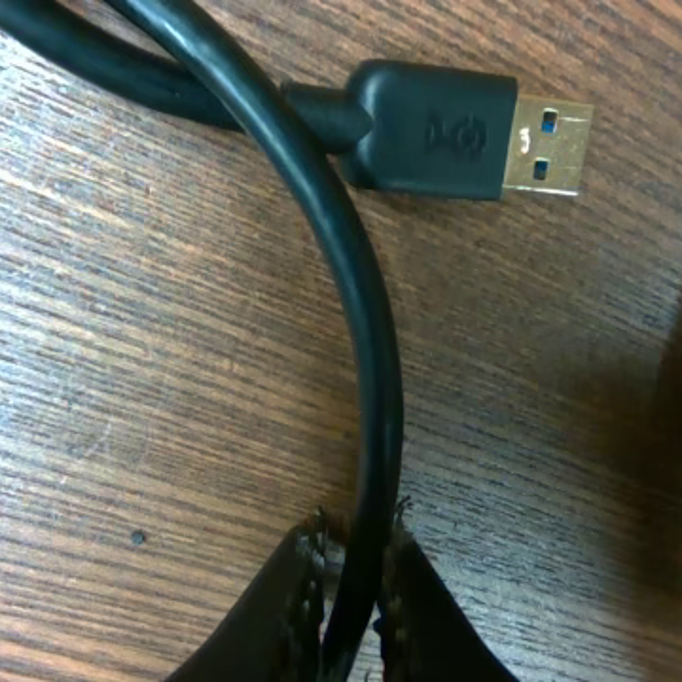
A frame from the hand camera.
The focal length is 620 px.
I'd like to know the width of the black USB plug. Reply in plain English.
1.5 cm or so.

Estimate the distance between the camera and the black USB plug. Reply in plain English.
It's about 7.6 cm away.

